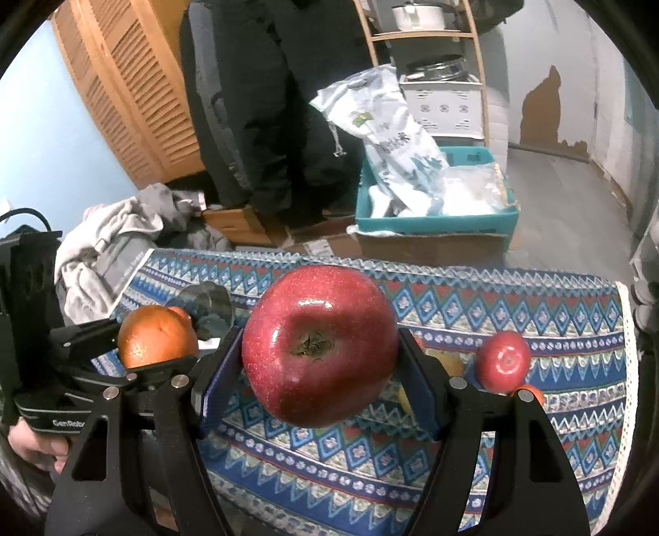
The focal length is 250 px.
| camera range to the spot at pixel (325, 473) | 0.225 m. |
| camera range to the spot at pixel (269, 442) | 0.258 m. |
| farther from camera (the apple near (317, 344) vs the spot at pixel (143, 123)) | The spot at pixel (143, 123). |
| camera depth of the spot at pixel (440, 114) | 0.530 m. |
| the spot at pixel (529, 337) distance to camera | 0.244 m. |
